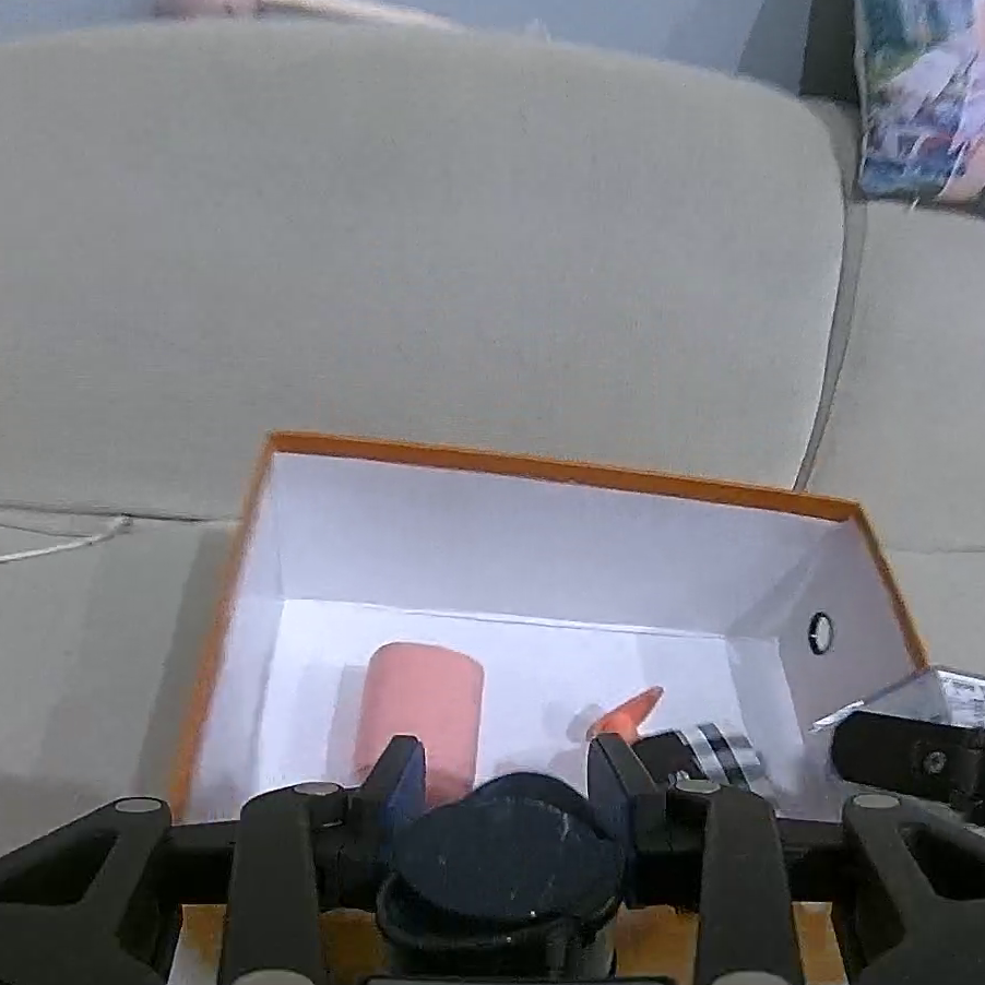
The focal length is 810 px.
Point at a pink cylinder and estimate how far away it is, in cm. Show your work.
Pixel: (423, 690)
Endpoints: (361, 716), (479, 731)
Span in the image = √((479 - 361)² + (731 - 716)²) = 119 px
Real span ≈ 5.2 cm
Depth = focal length · real span / span in the image = 810 · 5.2 / 119 = 35.4 cm
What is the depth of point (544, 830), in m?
0.104
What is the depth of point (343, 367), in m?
0.468
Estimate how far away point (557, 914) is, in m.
0.092
